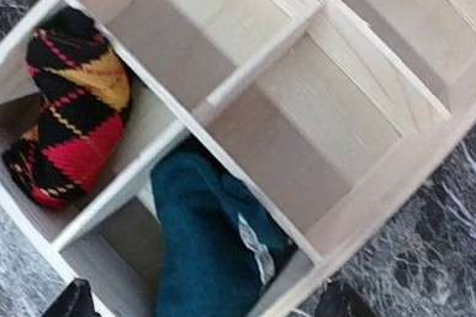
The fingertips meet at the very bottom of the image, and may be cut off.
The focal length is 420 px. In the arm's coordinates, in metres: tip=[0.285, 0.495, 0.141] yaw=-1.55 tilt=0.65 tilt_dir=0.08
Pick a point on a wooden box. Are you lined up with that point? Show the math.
Wooden box: at (321, 17)
Going straight down, the gripper lands at: (219, 239)
Error right in the image ≈ 0.046 m
Error up in the image ≈ 0.095 m
Image right, in the arm's axes = (cos(yaw), sin(yaw)) = (cos(-1.55), sin(-1.55)) = (0.021, -1.000)
Image up, in the arm's axes = (-sin(yaw), cos(yaw)) = (1.000, 0.021)
Move = error right * image right + error up * image up = 0.046 * (0.021, -1.000) + 0.095 * (1.000, 0.021) = (0.096, -0.044) m
Goal = tip + move = (0.285, 0.495) + (0.096, -0.044) = (0.381, 0.451) m
Length of the move = sqrt(0.096^2 + (-0.044)^2) = 0.106 m
Lined up (within 0.02 m)? 0.106 >= 0.02, so no
